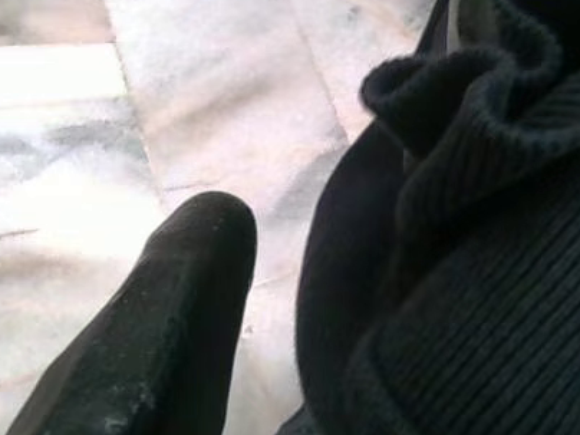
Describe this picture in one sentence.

A close view from above shows a gripper finger on the left and bunched ribbed fabric on the right, over a floor of marble-look tiles.

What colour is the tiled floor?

The floor is mostly white, with grey and pale brownish-pink markings.

Depth estimate for the spot at (399, 339), please. (in m) Leave out the unit.

0.064

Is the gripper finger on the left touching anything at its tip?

No, the tip of the left finger doesn't appear to be touching anything.

Estimate the distance between the camera and the point at (530, 282). (in m) Leave out the unit.

0.057

